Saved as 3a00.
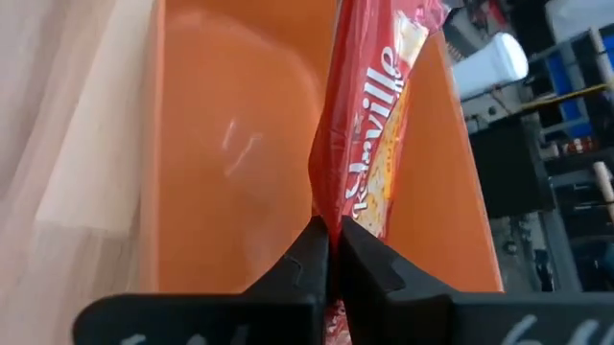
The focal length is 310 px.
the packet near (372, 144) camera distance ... 11.0cm.
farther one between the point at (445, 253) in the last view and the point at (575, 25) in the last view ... The point at (575, 25) in the last view.
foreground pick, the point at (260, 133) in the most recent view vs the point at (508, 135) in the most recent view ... The point at (260, 133) in the most recent view.
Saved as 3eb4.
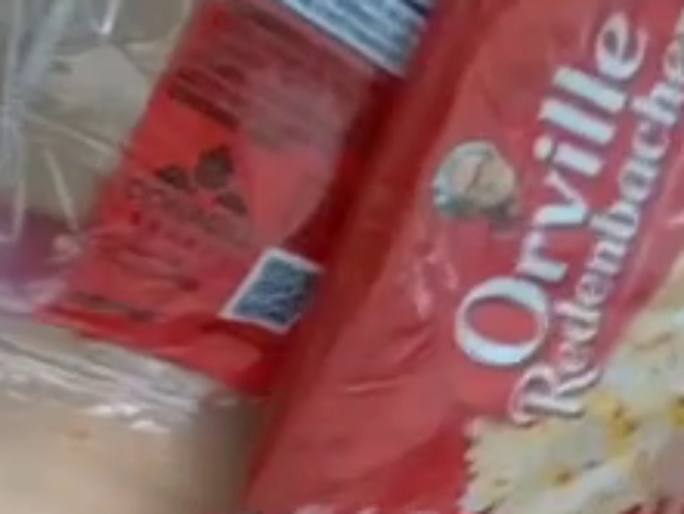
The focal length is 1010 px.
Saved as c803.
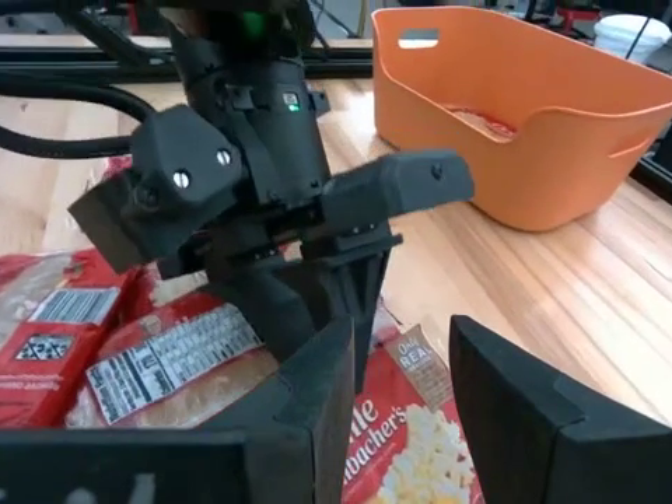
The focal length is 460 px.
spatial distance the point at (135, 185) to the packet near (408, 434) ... 17.6cm.
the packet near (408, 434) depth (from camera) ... 23.6cm.
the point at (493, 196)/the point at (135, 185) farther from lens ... The point at (493, 196).
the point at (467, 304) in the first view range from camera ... 3.5cm.
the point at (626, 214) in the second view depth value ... 16.7cm.
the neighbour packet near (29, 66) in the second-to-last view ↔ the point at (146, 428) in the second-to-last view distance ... 5.9cm.
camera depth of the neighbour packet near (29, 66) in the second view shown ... 12.5cm.
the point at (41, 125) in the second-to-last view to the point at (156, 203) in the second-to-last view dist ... 1.8cm.
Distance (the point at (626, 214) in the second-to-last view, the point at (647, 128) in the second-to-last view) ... 1.4cm.
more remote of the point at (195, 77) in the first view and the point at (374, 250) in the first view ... The point at (195, 77) in the first view.
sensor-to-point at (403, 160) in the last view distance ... 16.4cm.
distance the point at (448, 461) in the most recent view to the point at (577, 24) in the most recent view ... 418.9cm.
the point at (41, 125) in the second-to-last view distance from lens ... 12.9cm.
